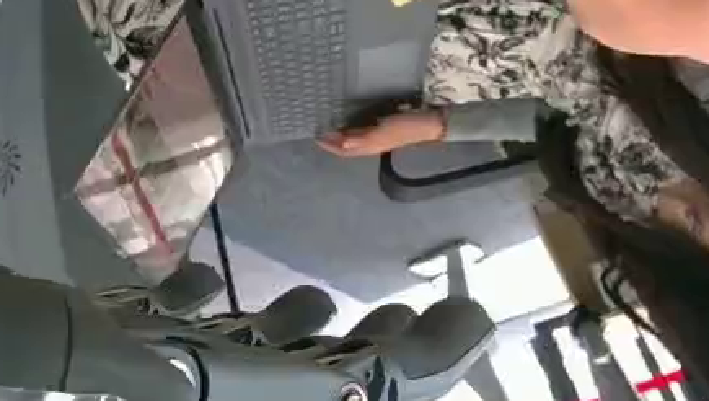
Q1. Estimate the distance from the camera to the point at column 334, row 129.
A1. 86.5 cm

Q2. What's the depth to the point at column 405, row 118?
A2. 84.6 cm

Q3. How far from the camera would you say the point at column 403, row 23 is?
A3. 71.2 cm

Q4. Tell me how far into the scene the point at column 450, row 48 sits, measured from the camera.
A4. 77.3 cm

